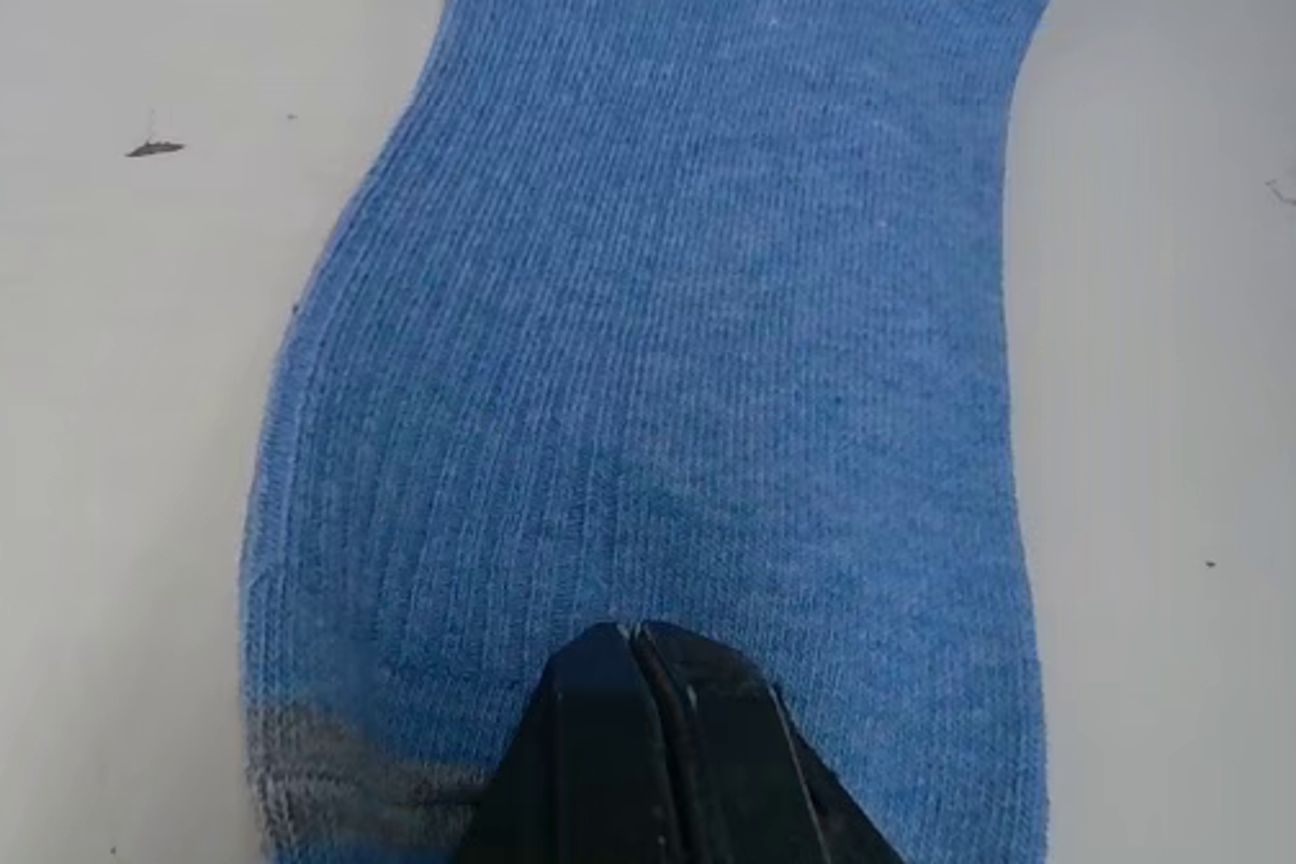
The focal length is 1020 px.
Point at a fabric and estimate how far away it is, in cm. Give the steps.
Pixel: (649, 338)
Endpoints: (248, 541), (1022, 563)
Span in the image = √((1022 − 248)² + (563 − 541)²) = 774 px
True span ≈ 7.7 cm
Depth = focal length × true span ÷ span in the image = 1020 × 7.7 ÷ 774 = 10.1 cm
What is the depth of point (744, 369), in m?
0.108
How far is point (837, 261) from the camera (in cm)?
11.4
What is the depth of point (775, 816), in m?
0.064
